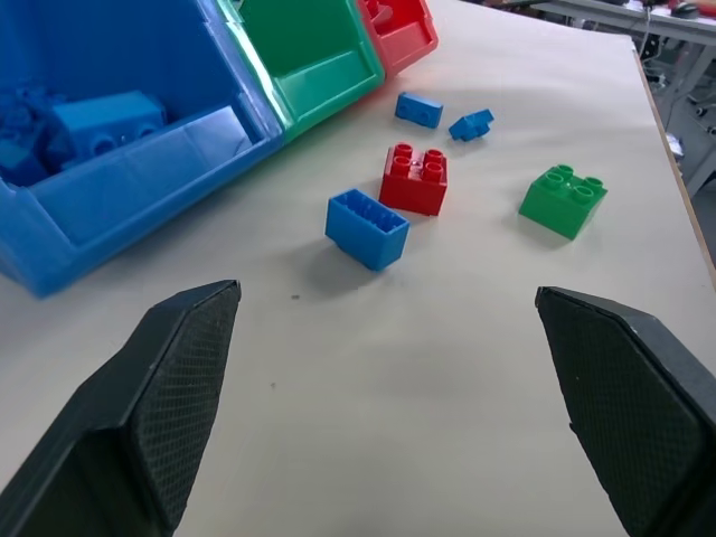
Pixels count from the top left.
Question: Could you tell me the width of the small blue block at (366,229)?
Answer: About 2.4 centimeters.

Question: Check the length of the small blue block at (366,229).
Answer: About 3.5 centimeters.

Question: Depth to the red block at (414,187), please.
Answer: About 21.1 centimeters.

